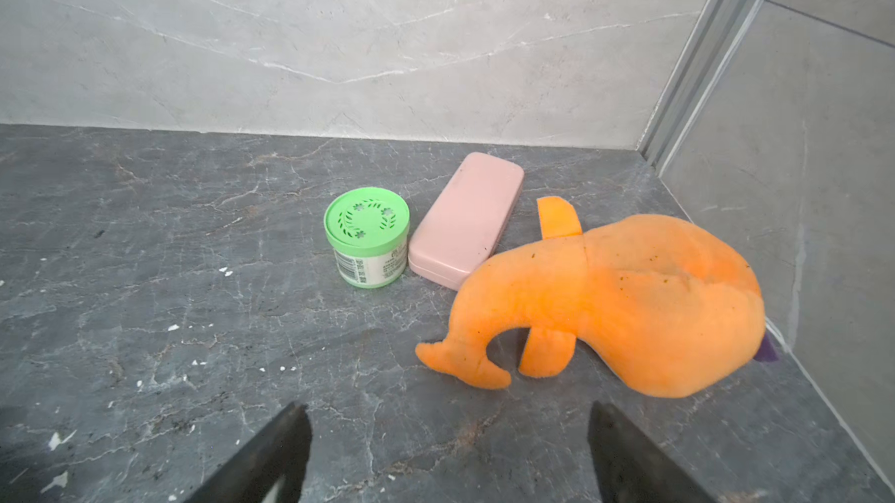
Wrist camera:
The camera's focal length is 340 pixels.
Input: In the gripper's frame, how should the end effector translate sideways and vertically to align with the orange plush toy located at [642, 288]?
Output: Right: 4.6 in; down: 1.6 in
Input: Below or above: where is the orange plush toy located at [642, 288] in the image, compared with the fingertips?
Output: Above
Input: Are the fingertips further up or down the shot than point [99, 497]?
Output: Up
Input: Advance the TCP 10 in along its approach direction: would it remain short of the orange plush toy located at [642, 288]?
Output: Nope
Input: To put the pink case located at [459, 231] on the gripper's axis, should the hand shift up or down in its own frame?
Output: Down
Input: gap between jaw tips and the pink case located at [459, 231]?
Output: 8.1 in
